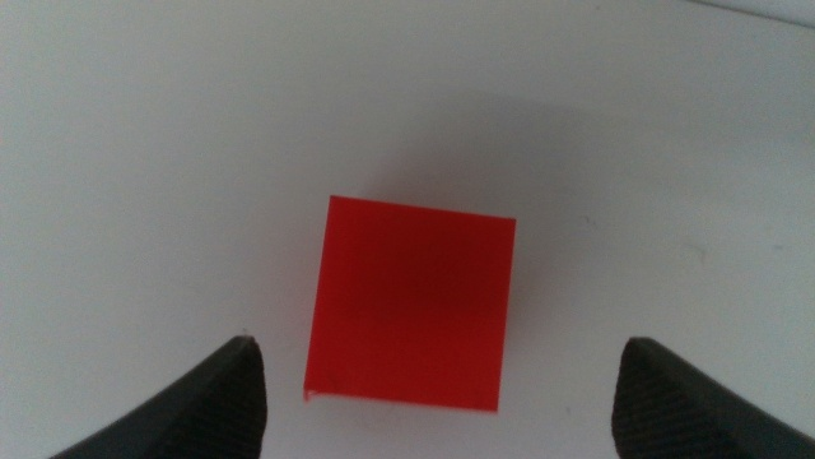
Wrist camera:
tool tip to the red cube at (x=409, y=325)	3 cm
